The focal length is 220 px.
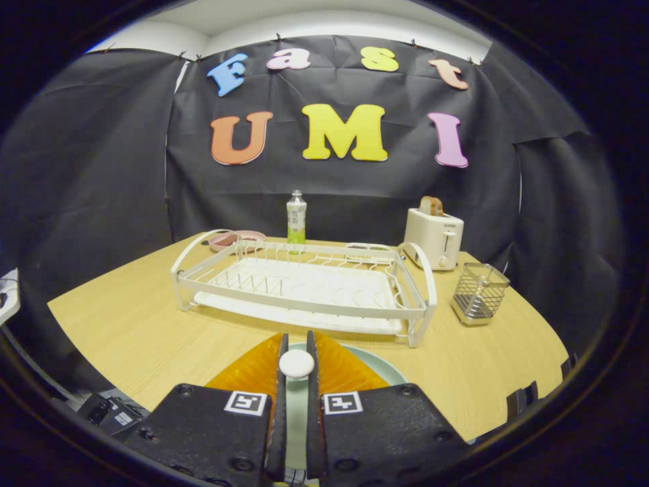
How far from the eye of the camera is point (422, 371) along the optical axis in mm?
206

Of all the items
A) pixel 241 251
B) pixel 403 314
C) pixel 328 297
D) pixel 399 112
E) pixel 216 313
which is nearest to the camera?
pixel 403 314

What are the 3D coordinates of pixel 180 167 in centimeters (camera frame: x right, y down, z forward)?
(-69.5, -44.4, 84.1)

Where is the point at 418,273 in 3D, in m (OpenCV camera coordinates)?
(0.263, 0.093, 0.564)

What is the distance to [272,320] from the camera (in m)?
0.303

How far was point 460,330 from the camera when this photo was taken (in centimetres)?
29.6

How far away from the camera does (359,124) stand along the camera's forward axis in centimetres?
77.4

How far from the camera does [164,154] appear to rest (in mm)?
785

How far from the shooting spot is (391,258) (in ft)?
1.580

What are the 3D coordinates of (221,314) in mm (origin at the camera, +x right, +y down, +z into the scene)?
(-171, 136, 318)

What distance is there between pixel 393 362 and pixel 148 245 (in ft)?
3.633

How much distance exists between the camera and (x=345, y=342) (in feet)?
0.895

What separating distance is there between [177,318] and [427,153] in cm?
102.8

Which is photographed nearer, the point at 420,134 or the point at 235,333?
the point at 235,333

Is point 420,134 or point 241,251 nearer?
point 241,251

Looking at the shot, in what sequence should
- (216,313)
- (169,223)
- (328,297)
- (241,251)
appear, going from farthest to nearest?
(169,223) > (241,251) > (328,297) > (216,313)

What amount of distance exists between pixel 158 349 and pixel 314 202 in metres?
0.795

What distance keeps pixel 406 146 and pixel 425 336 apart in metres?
0.818

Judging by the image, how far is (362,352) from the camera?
230 mm

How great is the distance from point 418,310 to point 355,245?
1.775 feet

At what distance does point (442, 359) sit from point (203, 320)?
1.211ft

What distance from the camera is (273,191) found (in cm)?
88.3
